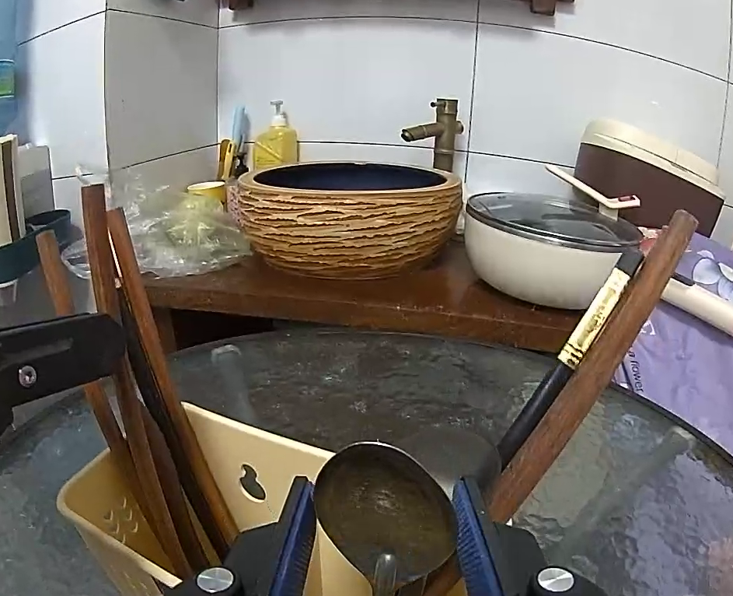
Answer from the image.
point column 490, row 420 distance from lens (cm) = 43.5
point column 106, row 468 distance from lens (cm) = 15.3
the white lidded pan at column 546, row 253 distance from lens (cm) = 60.7
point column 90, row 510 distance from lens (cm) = 14.3
